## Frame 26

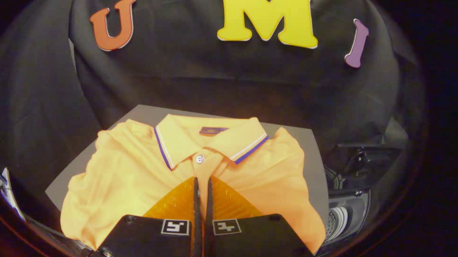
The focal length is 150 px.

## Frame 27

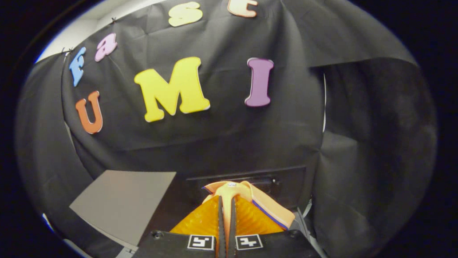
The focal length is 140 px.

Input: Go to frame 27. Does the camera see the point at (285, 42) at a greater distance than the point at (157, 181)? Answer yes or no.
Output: Yes
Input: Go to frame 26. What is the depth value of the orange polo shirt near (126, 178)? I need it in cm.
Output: 13.0
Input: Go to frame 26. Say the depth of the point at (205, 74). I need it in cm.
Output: 54.1
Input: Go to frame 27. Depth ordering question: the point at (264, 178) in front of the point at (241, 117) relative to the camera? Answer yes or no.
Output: Yes
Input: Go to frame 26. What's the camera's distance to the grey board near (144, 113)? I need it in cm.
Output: 28.0
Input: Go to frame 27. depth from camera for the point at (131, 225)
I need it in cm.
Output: 18.8
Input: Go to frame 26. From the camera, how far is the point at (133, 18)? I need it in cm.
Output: 34.6
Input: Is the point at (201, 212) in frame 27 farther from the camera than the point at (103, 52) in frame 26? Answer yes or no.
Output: No
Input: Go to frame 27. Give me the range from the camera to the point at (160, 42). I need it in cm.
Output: 55.2
